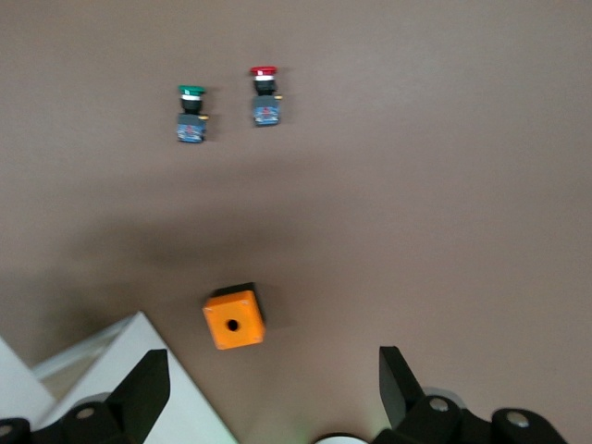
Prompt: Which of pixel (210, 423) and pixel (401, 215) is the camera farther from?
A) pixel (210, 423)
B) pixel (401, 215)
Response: A

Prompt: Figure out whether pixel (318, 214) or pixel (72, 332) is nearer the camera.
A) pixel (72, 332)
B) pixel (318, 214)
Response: B

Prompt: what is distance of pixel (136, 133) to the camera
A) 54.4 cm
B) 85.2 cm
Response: A

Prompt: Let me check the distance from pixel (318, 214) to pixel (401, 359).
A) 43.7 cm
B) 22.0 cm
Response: A

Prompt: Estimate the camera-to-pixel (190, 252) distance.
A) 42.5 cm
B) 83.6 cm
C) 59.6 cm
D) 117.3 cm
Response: C

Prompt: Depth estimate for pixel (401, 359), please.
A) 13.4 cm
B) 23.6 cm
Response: A

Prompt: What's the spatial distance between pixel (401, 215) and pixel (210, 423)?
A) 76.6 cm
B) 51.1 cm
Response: B

